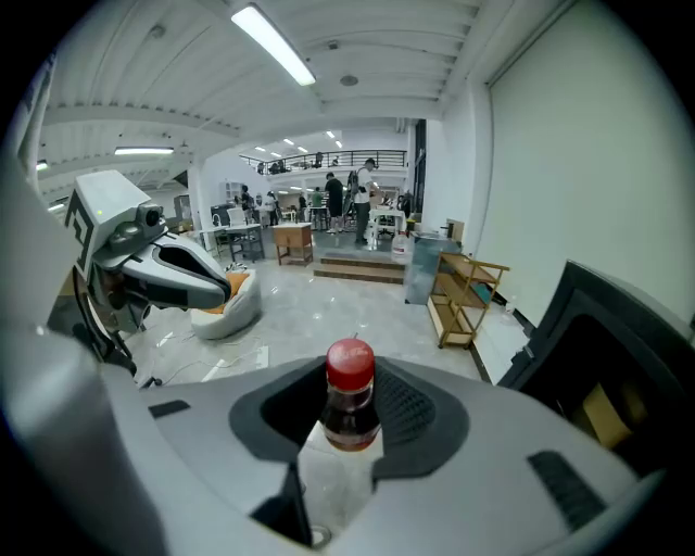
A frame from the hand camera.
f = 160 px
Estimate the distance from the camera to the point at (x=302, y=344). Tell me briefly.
Somewhere near 1.37 m.
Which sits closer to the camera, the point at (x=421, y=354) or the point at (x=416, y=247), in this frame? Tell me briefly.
The point at (x=421, y=354), it seems.
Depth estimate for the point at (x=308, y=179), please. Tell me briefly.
5.48 m, roughly.
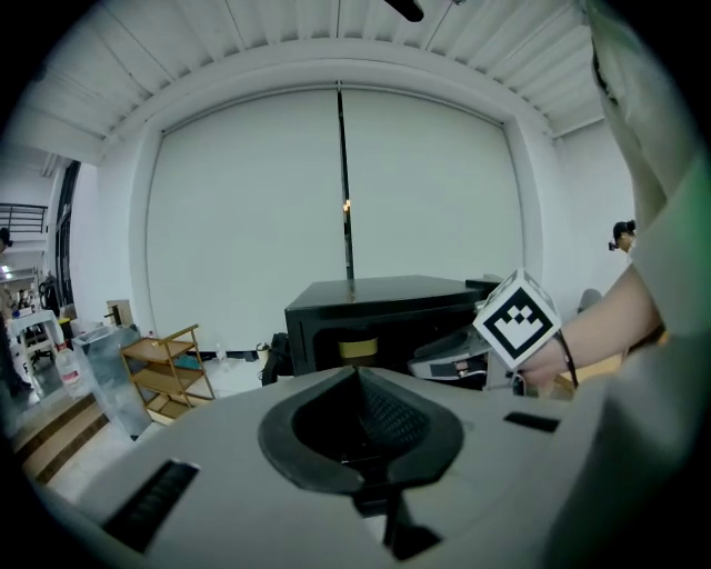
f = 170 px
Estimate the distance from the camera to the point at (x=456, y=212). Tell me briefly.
Somewhere near 1.15 m.
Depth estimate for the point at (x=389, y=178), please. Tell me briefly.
1.06 m, roughly.
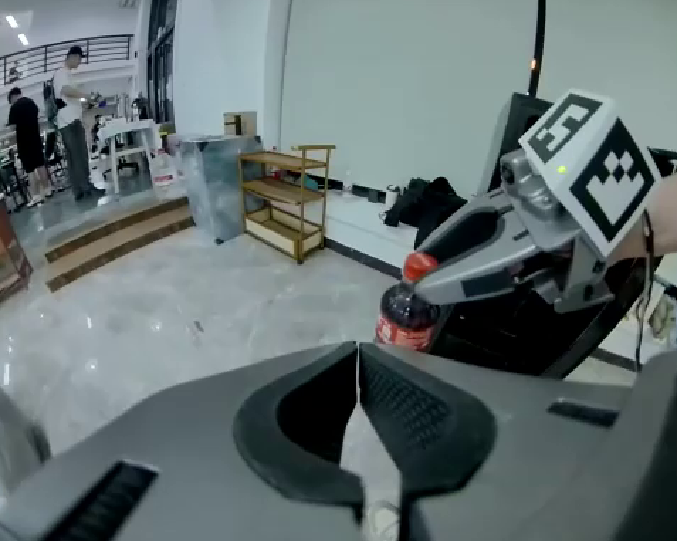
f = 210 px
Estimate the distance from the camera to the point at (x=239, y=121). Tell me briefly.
Somewhere near 1.57 m.
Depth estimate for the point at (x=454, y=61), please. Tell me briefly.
0.74 m, roughly.
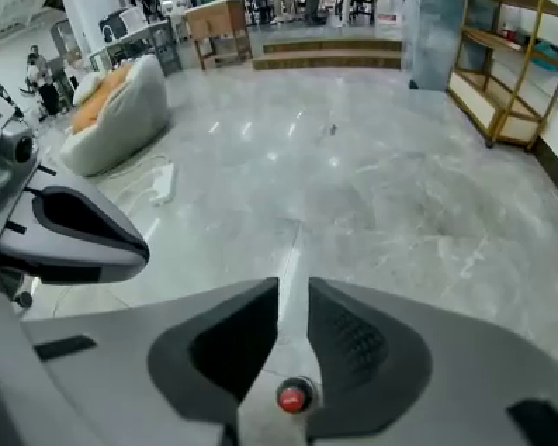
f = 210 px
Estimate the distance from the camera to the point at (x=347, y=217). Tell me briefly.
Somewhere near 0.65 m.
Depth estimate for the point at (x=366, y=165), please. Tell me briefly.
0.77 m, roughly.
